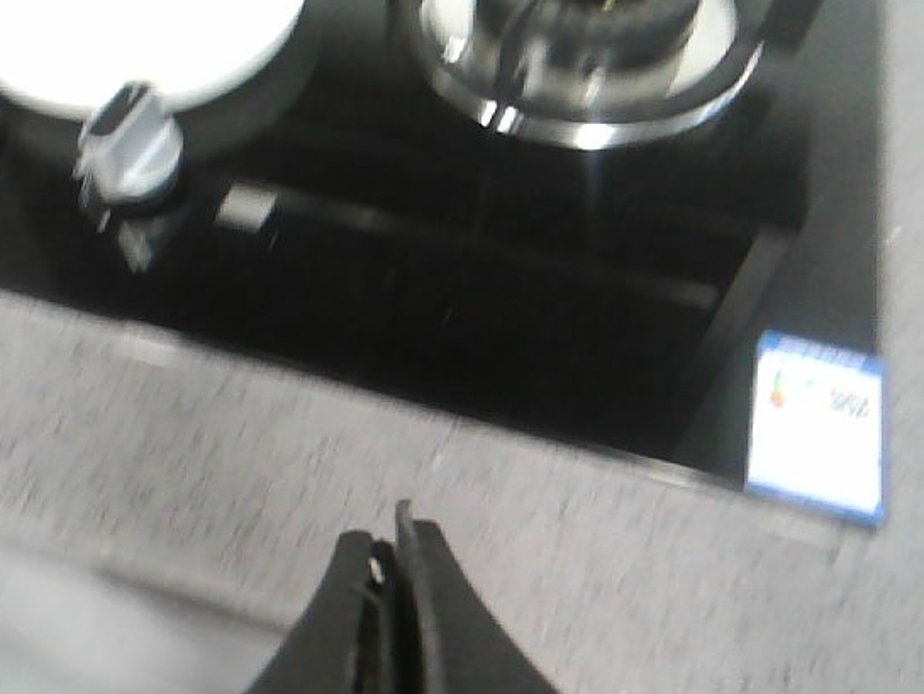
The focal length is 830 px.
Question: Please work out how wide the white sticker is.
[a] 26mm
[b] 46mm
Answer: b

